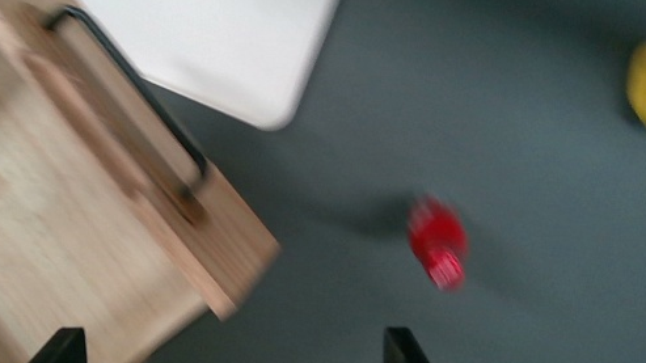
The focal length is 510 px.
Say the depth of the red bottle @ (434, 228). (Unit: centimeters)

About 46.6 centimeters from the camera.

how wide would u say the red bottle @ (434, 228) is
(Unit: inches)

Somewhere near 2.0 inches.

